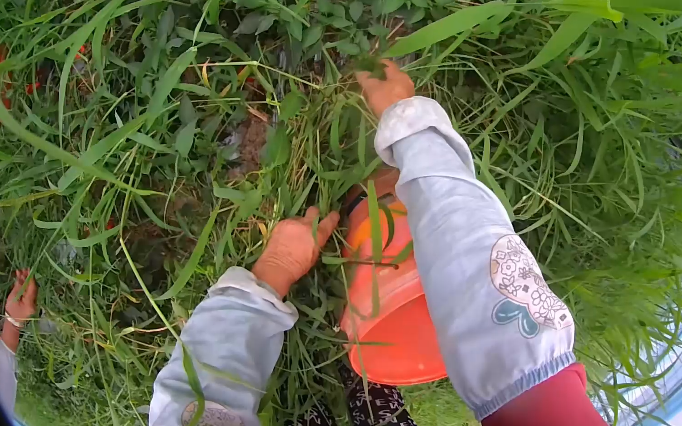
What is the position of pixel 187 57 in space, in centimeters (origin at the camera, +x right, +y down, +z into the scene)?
(-12.8, -12.1, 17.5)

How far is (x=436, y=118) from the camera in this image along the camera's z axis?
0.855 ft

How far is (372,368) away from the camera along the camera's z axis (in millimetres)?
424

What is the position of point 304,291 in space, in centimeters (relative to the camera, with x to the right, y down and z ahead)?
(-6.3, 13.2, 45.7)

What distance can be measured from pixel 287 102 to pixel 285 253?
0.683ft

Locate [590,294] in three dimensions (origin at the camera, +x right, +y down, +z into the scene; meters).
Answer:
(0.389, 0.143, 0.296)

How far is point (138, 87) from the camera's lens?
25.9cm

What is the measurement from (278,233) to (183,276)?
17.6 centimetres

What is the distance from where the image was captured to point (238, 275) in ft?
1.043

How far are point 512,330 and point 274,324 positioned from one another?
0.833ft

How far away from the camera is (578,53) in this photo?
0.518ft

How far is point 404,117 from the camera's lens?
271mm

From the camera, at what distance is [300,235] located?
15.81 inches

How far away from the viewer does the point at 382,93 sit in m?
0.316

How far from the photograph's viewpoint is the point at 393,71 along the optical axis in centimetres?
33.0
